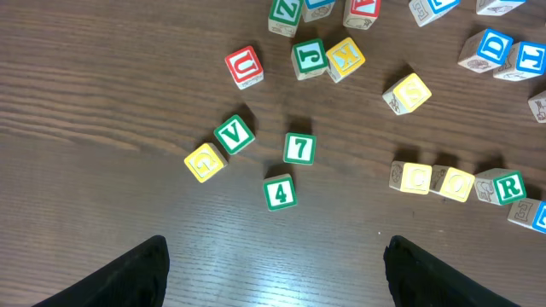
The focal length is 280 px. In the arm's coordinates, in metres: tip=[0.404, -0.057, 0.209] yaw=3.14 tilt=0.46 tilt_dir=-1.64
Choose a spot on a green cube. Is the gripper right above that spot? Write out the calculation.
Green cube: at (234, 135)
Going straight down, the gripper lands at: (267, 187)
Error right in the image: about -0.034 m
Error up in the image: about 0.053 m
Image right, in the arm's axes = (cos(yaw), sin(yaw)) = (cos(3.14), sin(3.14)) = (-1.000, 0.002)
Image up, in the arm's axes = (-sin(yaw), cos(yaw)) = (-0.002, -1.000)
Move = error right * image right + error up * image up = -0.034 * (-1.000, 0.002) + 0.053 * (-0.002, -1.000) = (0.034, -0.053) m
Target = tip + move = (0.404, -0.057) + (0.034, -0.053) = (0.438, -0.110) m
Distance to move = sqrt(0.034^2 + (-0.053)^2) = 0.063 m
Lined up (within 0.02 m)? 0.063 >= 0.02, so no
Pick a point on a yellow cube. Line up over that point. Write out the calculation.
Yellow cube: at (206, 161)
Going straight down, the gripper lands at: (267, 187)
Error right in the image: about -0.062 m
Error up in the image: about 0.026 m
Image right, in the arm's axes = (cos(yaw), sin(yaw)) = (cos(3.14), sin(3.14)) = (-1.000, 0.002)
Image up, in the arm's axes = (-sin(yaw), cos(yaw)) = (-0.002, -1.000)
Move = error right * image right + error up * image up = -0.062 * (-1.000, 0.002) + 0.026 * (-0.002, -1.000) = (0.062, -0.026) m
Target = tip + move = (0.404, -0.057) + (0.062, -0.026) = (0.466, -0.083) m
Distance to move = sqrt(0.062^2 + (-0.026)^2) = 0.067 m
Lined up already (within 0.02 m)? 0.067 >= 0.02, so no
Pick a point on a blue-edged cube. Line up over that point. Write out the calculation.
Blue-edged cube: at (486, 49)
Going straight down, the gripper lands at: (267, 187)
Error right in the image: about 0.222 m
Error up in the image: about 0.142 m
Image right, in the arm's axes = (cos(yaw), sin(yaw)) = (cos(3.14), sin(3.14)) = (-1.000, 0.002)
Image up, in the arm's axes = (-sin(yaw), cos(yaw)) = (-0.002, -1.000)
Move = error right * image right + error up * image up = 0.222 * (-1.000, 0.002) + 0.142 * (-0.002, -1.000) = (-0.222, -0.142) m
Target = tip + move = (0.404, -0.057) + (-0.222, -0.142) = (0.182, -0.199) m
Distance to move = sqrt((-0.222)^2 + (-0.142)^2) = 0.264 m
Lined up already (within 0.02 m)? 0.264 >= 0.02, so no
